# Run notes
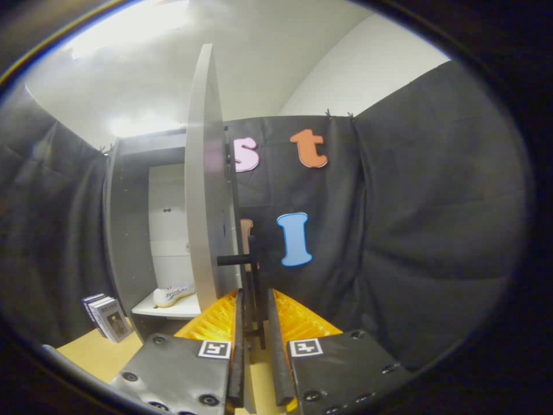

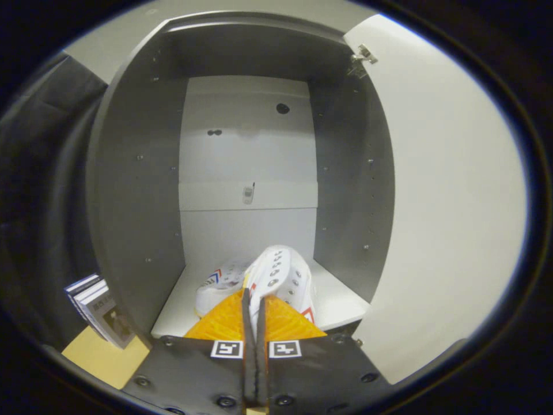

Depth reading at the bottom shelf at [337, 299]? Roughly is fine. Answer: approximately 28 centimeters
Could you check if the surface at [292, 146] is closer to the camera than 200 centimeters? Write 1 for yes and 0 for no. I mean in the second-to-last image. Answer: 1
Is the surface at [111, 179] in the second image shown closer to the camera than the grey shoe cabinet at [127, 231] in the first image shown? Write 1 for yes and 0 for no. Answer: 1
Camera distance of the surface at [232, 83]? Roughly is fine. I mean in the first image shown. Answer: approximately 176 centimeters
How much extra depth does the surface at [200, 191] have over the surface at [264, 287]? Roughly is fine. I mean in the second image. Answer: approximately 28 centimeters
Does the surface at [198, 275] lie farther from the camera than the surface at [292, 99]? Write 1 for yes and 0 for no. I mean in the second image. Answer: 0
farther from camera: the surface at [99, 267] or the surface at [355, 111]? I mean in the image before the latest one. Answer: the surface at [355, 111]
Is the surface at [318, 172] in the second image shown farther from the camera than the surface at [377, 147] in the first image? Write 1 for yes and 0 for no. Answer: 0
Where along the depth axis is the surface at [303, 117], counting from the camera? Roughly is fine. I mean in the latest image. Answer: approximately 47 centimeters
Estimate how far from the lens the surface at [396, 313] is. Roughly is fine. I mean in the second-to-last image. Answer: approximately 68 centimeters
